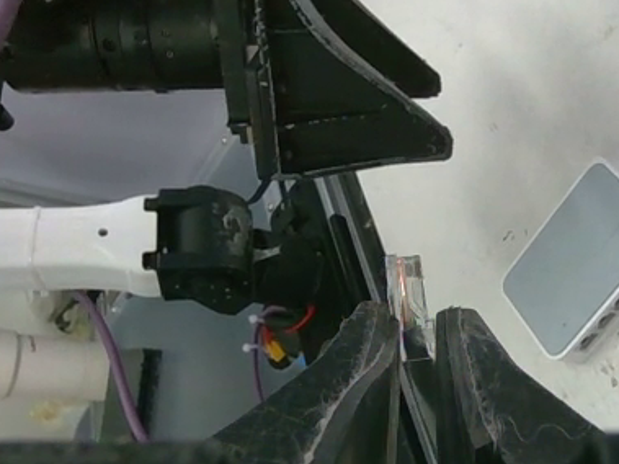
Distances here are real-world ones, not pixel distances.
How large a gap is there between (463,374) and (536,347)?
0.345 meters

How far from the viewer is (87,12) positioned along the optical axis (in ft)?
1.081

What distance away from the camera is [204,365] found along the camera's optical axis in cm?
78.2

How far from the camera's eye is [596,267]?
368 millimetres

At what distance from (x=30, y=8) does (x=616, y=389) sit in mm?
339

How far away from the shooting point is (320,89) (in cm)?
30.4

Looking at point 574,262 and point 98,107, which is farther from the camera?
point 98,107

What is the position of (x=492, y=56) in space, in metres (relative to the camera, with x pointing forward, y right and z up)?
(0.507, 0.135, 0.129)

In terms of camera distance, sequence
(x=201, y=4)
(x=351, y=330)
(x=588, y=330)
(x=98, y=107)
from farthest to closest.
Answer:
(x=98, y=107) > (x=588, y=330) > (x=201, y=4) > (x=351, y=330)

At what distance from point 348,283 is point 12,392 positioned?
0.536 m

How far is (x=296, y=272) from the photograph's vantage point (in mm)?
597

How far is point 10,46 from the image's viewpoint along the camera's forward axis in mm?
338

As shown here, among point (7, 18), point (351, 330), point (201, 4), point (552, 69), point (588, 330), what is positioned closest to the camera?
point (351, 330)

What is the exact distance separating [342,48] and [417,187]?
0.890ft

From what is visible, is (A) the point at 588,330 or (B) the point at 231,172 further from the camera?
(B) the point at 231,172

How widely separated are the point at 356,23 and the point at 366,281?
9.87 inches

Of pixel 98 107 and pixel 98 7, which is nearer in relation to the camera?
pixel 98 7

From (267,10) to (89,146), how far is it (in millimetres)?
599

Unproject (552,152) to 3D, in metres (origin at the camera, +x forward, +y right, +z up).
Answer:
(0.439, 0.157, 0.051)

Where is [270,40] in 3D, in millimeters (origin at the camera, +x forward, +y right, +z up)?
(295, -15, 78)

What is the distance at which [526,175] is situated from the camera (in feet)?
1.495

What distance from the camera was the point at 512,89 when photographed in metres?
0.482

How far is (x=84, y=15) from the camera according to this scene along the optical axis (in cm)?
33.0
